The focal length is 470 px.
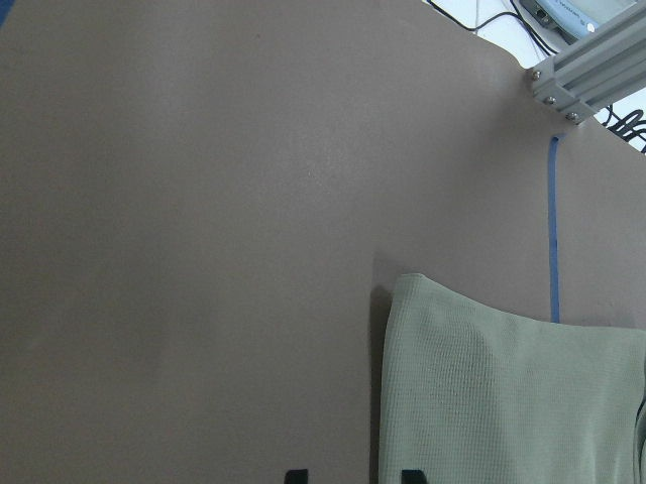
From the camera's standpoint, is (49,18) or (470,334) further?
(470,334)

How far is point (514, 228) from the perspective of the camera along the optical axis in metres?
0.366

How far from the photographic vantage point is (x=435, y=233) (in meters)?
0.322

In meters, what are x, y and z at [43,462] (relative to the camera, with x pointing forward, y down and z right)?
(0.183, 0.085, -0.110)

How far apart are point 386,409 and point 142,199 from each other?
17.3cm

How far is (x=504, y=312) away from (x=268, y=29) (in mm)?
249

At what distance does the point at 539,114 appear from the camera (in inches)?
16.65

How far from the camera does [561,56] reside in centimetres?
39.8

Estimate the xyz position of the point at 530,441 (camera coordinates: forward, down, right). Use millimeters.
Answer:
(314, 132, 139)

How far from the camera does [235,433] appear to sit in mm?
222

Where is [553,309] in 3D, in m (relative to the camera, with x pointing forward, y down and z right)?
(0.365, 0.050, 0.179)

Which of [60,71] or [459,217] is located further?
[459,217]

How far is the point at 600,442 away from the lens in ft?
1.148

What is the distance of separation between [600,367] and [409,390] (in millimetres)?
196

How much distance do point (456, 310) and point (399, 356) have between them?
0.059m

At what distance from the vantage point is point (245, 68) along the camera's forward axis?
27.9 centimetres

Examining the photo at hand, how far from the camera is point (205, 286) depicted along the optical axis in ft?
0.765

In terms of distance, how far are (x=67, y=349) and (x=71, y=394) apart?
19 millimetres

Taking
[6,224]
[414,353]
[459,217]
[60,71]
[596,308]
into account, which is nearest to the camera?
[6,224]

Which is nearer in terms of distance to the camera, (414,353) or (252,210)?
(252,210)

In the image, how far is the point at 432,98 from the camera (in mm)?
357

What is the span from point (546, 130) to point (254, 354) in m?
0.340

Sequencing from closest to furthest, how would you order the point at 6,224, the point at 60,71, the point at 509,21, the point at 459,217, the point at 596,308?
1. the point at 6,224
2. the point at 60,71
3. the point at 459,217
4. the point at 596,308
5. the point at 509,21
